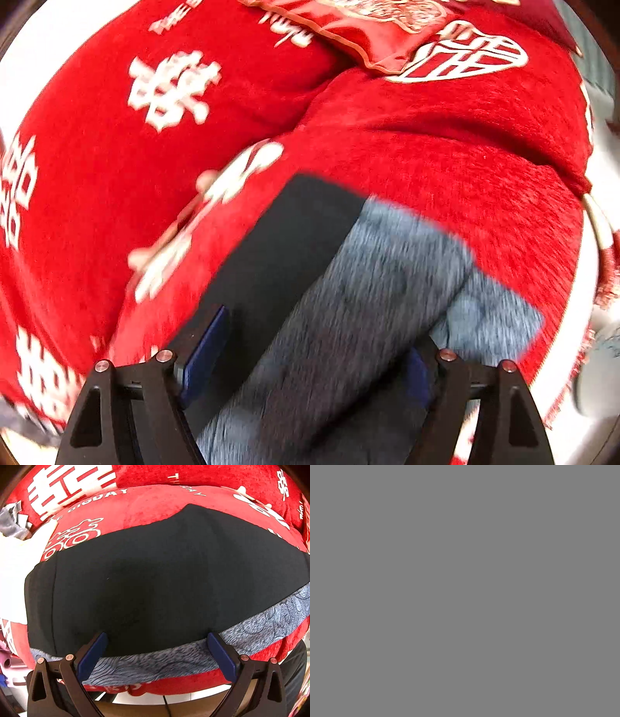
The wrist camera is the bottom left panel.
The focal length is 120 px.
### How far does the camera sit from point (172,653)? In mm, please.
Somewhere near 103 mm.

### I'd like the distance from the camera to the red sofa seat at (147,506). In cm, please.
About 20.3 cm.

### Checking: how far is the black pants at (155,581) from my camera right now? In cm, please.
I'd estimate 11.9 cm.

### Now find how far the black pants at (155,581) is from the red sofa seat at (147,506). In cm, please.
Around 20.0 cm.

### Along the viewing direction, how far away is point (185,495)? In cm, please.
Around 20.2 cm.

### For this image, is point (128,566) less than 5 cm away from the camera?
No.

